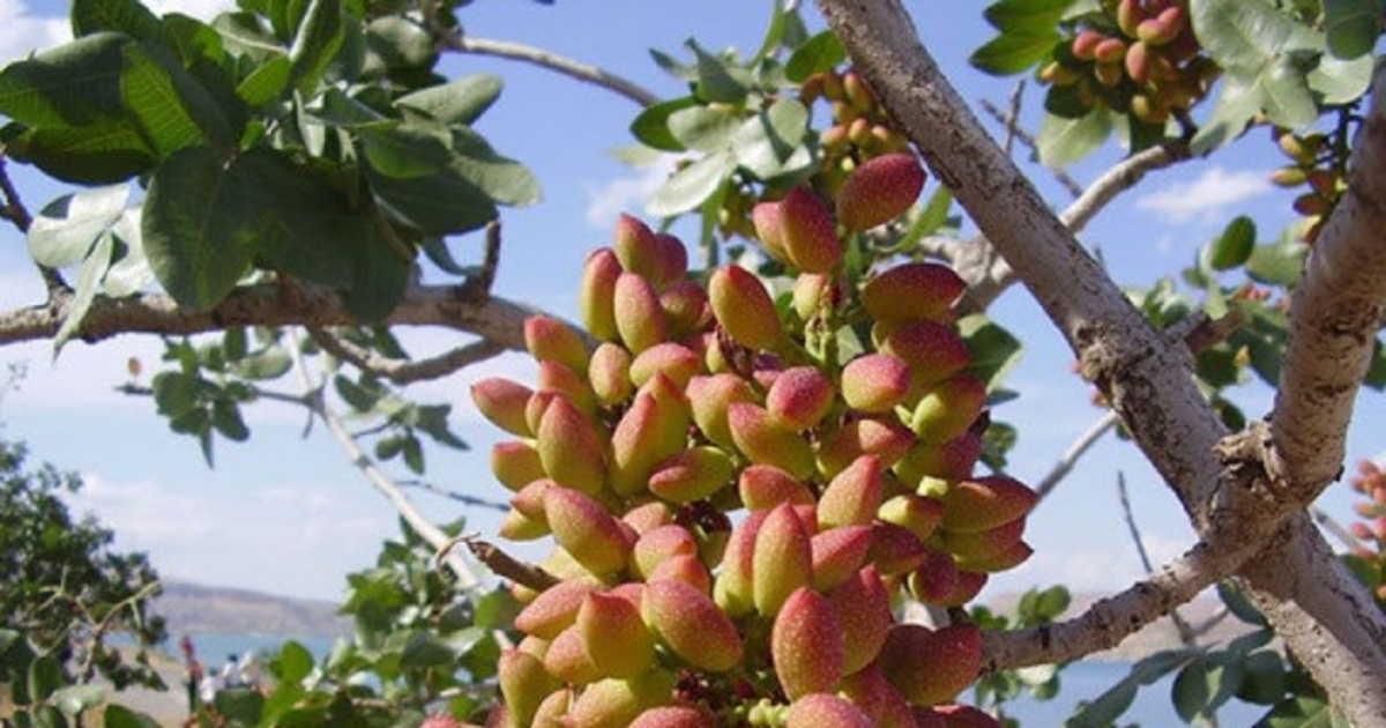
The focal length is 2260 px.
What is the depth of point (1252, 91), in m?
0.730
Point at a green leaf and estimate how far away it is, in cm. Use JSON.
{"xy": [200, 227], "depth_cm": 60.5}
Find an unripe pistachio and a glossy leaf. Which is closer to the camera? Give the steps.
Unripe pistachio: at (806, 645), depth ≈ 43.0 cm
Glossy leaf: at (456, 98), depth ≈ 68.9 cm
Depths: 43.0 < 68.9
Closer: unripe pistachio
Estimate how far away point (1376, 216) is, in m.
0.380
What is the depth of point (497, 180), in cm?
67.1
